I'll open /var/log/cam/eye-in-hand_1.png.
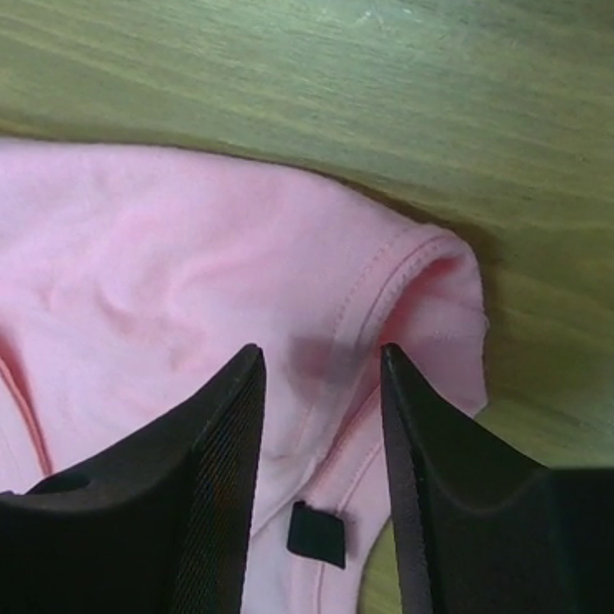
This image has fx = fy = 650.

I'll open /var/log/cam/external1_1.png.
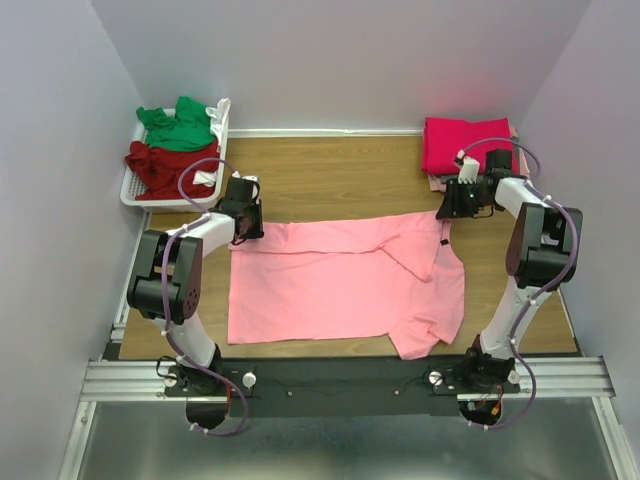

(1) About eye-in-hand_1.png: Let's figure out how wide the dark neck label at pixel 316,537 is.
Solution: 17 mm
